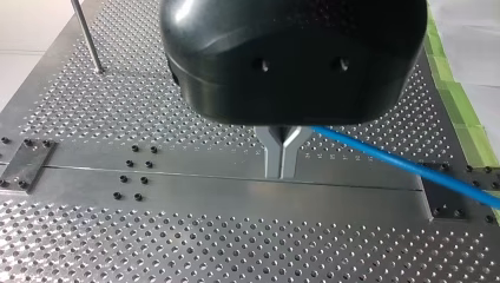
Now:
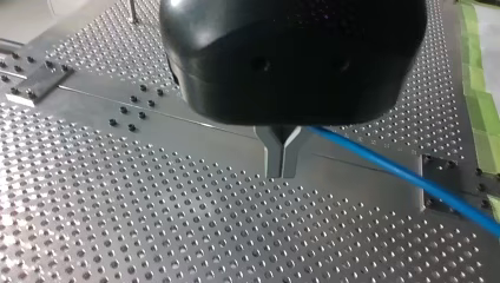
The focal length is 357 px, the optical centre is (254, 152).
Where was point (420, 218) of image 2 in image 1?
[432, 230]
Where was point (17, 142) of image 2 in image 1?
[25, 242]
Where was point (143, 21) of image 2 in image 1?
[109, 69]
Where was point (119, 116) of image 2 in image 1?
[121, 186]
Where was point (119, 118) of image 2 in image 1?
[122, 189]
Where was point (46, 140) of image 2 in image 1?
[56, 233]
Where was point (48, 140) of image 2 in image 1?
[58, 232]
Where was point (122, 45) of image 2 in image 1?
[96, 102]
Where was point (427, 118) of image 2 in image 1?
[411, 122]
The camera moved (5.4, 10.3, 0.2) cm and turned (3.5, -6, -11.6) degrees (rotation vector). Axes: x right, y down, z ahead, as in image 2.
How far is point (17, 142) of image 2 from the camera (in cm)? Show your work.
Match in image 1: (25, 242)
Lens distortion: small
Corrected for the turn = (25, 242) rotated by (-3.5, 6, 11.6) degrees = (57, 217)
Shift in y = 217 − 142 = 75 px
Pixels from centre = 217 − 152 = 65 px
Depth = (focal length × move down − pixels from centre × move ahead) / shift = (357 × 10.3 − 65 × 0.2) / 75 = (3677.1 − 13) / 75 = 3664.1 / 75 = 48.9 cm
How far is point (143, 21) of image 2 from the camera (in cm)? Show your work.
Match in image 1: (109, 69)
Lens distortion: small
Corrected for the turn = (109, 69) rotated by (-3.5, 6, 11.6) degrees = (169, 72)
Shift in y = 72 − 21 = 51 px
Pixels from centre = 72 − 152 = -80 px
Depth = (focal length × move down − pixels from centre × move ahead) / shift = (357 × 10.3 − (-80) × 0.2) / 51 = (3677.1 − (-16)) / 51 = 3693.1 / 51 = 72.4 cm
